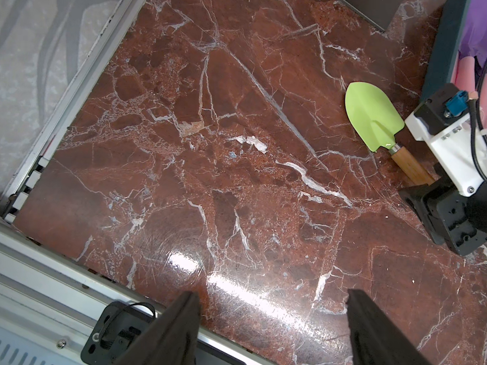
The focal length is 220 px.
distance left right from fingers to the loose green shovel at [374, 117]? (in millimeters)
153 mm to the right to line up with the loose green shovel at [374, 117].
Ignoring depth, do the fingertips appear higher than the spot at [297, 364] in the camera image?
Yes.
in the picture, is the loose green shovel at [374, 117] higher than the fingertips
Yes.
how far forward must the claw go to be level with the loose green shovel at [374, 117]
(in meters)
Something like 0.272 m.
